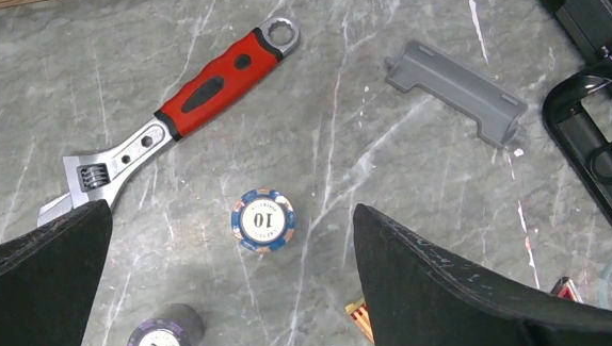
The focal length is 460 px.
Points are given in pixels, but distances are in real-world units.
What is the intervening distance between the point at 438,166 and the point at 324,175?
8.9 centimetres

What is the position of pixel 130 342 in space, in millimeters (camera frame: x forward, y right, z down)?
(271, -107, 103)

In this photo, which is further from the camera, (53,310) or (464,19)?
(464,19)

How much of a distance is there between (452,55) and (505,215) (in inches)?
5.24

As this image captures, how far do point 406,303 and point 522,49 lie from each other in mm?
353

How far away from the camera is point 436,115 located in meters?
0.379

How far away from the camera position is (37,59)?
354 mm

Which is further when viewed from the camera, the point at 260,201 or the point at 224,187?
the point at 224,187

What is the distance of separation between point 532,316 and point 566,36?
0.402 meters

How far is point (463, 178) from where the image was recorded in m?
0.374

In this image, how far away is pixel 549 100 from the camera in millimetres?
373

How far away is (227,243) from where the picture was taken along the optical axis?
34.9 cm

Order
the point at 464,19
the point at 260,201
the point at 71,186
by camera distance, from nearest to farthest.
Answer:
the point at 260,201 → the point at 71,186 → the point at 464,19

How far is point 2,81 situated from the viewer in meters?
0.348

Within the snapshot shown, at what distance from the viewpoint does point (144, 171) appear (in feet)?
1.148

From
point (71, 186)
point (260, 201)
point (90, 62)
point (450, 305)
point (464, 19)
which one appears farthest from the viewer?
point (464, 19)

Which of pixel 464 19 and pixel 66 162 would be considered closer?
pixel 66 162

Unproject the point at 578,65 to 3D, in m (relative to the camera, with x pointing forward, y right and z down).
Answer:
(0.397, 0.218, -0.088)

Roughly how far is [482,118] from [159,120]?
25.1cm

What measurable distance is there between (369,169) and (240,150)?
0.102 m

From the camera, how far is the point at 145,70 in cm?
36.1

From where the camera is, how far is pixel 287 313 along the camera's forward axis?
34.6 cm

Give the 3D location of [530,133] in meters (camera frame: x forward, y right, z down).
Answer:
(0.384, 0.175, -0.031)
